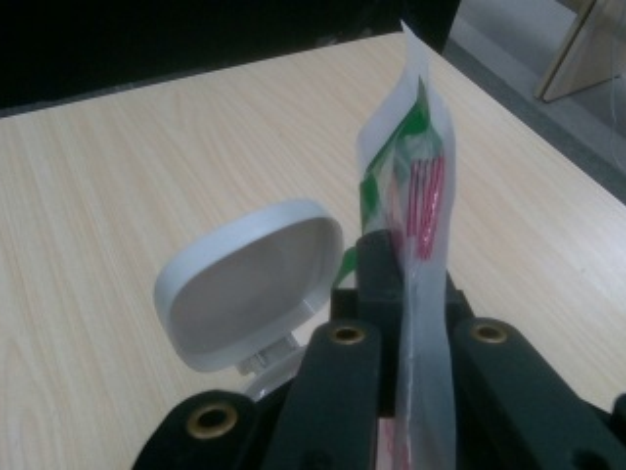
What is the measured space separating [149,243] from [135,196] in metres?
0.05

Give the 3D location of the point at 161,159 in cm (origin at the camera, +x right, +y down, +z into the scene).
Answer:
(-13.7, -6.9, 40.2)

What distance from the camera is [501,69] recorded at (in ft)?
5.53

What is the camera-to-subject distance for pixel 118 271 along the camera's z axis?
332mm

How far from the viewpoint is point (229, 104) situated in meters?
0.46

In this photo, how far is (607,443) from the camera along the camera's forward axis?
4.6 cm

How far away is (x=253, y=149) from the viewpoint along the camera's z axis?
0.42 metres

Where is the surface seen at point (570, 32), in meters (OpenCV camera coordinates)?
(0.890, -0.702, 1.385)

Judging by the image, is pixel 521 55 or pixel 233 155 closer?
pixel 233 155

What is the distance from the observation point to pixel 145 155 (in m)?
0.40

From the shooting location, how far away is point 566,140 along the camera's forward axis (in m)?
1.45

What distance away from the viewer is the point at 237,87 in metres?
0.47

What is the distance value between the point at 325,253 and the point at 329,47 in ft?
1.42

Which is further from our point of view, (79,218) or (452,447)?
(79,218)

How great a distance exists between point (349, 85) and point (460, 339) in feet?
1.53

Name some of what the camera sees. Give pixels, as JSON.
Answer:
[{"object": "bag", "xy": [415, 294]}]

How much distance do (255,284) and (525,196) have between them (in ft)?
1.12

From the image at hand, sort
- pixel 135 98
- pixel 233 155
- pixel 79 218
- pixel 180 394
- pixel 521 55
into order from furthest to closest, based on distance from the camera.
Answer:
pixel 521 55, pixel 135 98, pixel 233 155, pixel 79 218, pixel 180 394
